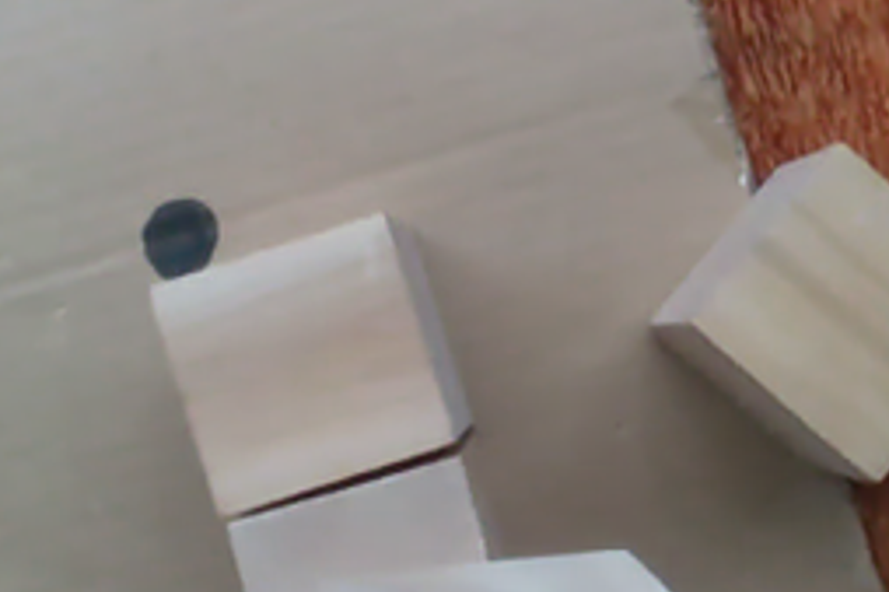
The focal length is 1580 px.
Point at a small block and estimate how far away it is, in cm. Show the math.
Location: (306, 348)
Edges: (275, 249), (348, 479)
Size in pixels = sqrt((348 - 275)**2 + (479 - 249)**2) = 241 px
Actual size ~ 5.8 cm
Distance = focal length * actual size / size in pixels = 1580 * 5.8 / 241 = 38.0 cm
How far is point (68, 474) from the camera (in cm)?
44.3
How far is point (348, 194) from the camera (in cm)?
43.9
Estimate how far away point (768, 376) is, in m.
0.377
